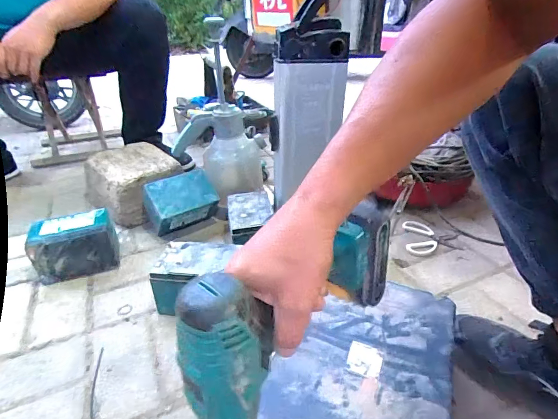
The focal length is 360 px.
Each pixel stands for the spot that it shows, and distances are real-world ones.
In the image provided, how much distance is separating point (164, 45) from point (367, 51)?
76.2 centimetres

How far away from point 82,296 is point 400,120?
0.685 meters

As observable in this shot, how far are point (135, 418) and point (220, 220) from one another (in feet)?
1.668

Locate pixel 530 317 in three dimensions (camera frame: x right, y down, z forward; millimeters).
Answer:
(451, 192, 637)

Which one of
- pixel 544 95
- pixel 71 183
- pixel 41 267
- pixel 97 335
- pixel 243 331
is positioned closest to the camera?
pixel 243 331

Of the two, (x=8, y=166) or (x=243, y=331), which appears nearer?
(x=243, y=331)

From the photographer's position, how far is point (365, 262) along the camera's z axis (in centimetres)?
32.1

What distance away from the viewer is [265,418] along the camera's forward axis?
381 mm

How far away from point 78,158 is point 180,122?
435mm

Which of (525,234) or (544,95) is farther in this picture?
(525,234)

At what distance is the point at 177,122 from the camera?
4.942ft

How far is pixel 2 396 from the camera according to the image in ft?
1.726

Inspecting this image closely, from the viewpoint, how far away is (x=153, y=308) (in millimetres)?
666

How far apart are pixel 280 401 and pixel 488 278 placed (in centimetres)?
54.3

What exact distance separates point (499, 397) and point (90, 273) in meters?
0.761

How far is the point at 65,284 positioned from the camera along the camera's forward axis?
71.9 centimetres

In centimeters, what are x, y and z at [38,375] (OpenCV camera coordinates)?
(-37.6, 25.9, 55.4)

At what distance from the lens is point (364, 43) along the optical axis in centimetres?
132.8

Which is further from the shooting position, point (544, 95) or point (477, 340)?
point (477, 340)

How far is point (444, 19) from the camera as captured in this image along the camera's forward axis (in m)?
0.269

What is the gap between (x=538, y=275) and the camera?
0.414 metres

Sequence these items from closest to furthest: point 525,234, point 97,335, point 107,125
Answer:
point 525,234
point 97,335
point 107,125

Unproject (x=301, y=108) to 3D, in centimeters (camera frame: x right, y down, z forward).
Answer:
(4.5, -20.1, 70.6)
